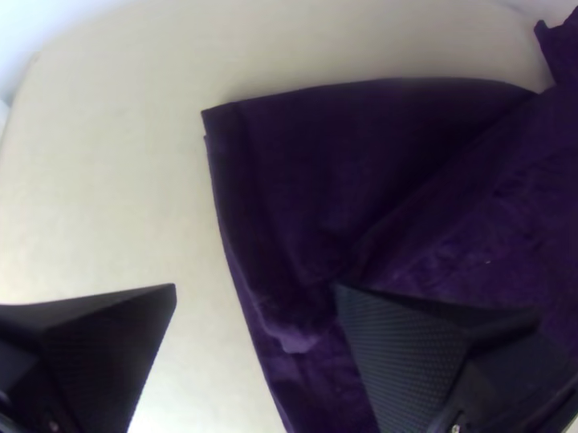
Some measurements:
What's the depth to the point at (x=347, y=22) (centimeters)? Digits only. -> 19.8
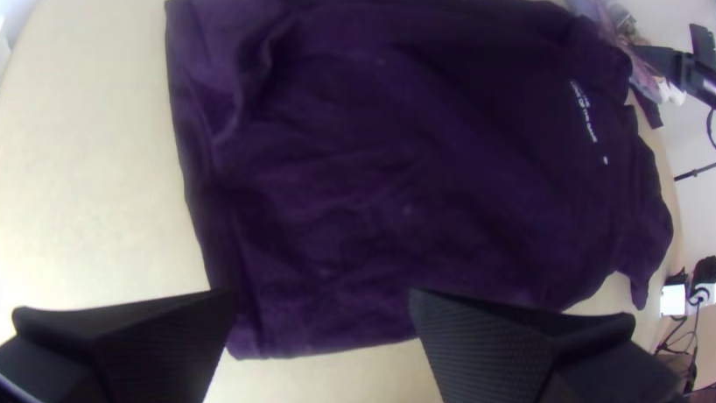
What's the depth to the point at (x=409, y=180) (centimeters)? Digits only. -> 20.0
